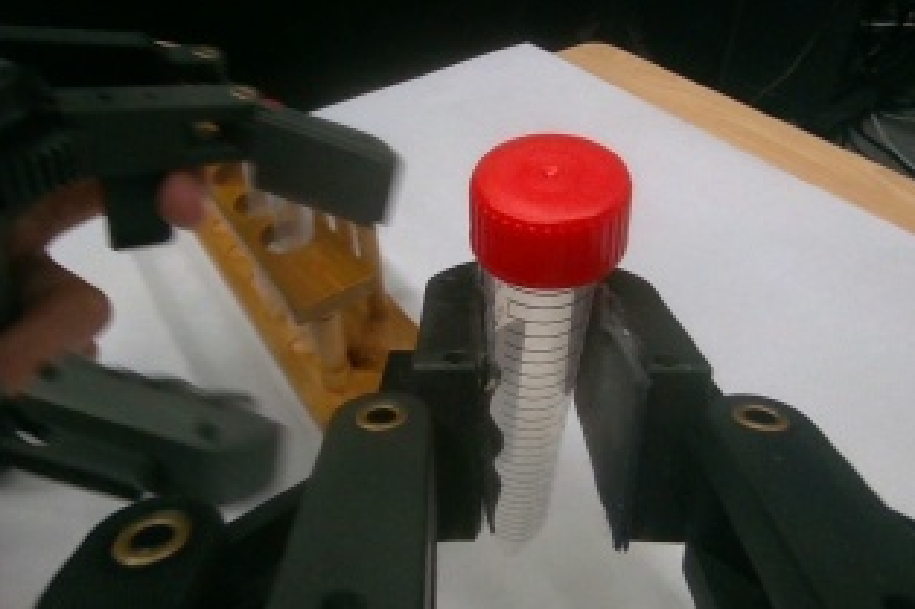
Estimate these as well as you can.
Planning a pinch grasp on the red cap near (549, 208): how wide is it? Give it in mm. 17
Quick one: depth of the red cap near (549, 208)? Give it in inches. 2.5
